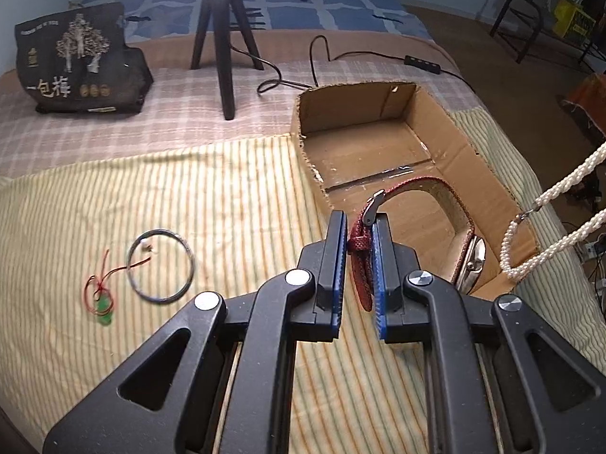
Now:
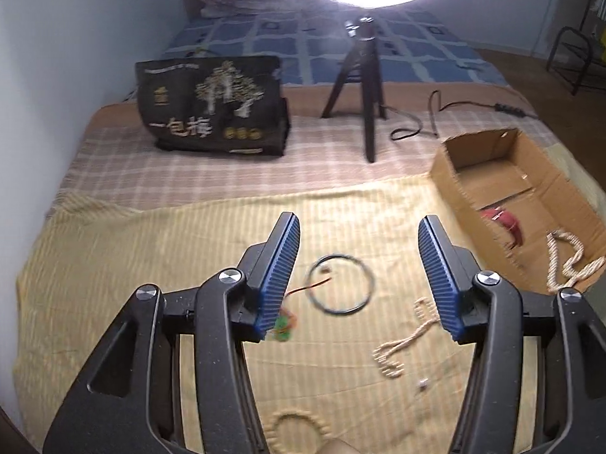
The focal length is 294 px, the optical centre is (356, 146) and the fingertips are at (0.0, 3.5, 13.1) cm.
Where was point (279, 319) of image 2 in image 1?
[101, 300]
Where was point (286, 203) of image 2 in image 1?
[124, 167]
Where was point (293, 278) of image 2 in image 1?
[116, 254]
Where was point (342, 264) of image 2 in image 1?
[165, 242]
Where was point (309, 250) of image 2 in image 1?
[135, 222]
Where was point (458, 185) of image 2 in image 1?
[303, 149]
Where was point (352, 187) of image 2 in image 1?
[192, 149]
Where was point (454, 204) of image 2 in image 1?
[307, 174]
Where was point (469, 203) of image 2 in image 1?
[312, 175]
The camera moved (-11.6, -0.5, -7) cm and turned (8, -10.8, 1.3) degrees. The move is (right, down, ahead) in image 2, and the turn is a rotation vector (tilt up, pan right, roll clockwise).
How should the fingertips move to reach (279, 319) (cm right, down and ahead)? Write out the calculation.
Same point in image 1: (101, 300)
Lens distortion: too large to triangulate
Depth ≈ 24.7 cm
Right of the camera ≈ -7.6 cm
Down from the camera ≈ 17.2 cm
From the fingertips = (right, down, depth) - fingertips = (-7.6, 17.2, 24.7) - (0.0, 3.5, 13.1) = (-7.6, 13.7, 11.6) cm
Between the fingers? no
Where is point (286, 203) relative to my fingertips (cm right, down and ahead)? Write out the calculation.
Same point in image 1: (124, 167)
Lens distortion: too large to triangulate
Depth ≈ 35.6 cm
Right of the camera ≈ -8.8 cm
Down from the camera ≈ 7.2 cm
From the fingertips = (right, down, depth) - fingertips = (-8.8, 7.2, 35.6) - (0.0, 3.5, 13.1) = (-8.8, 3.7, 22.5) cm
Between the fingers? no
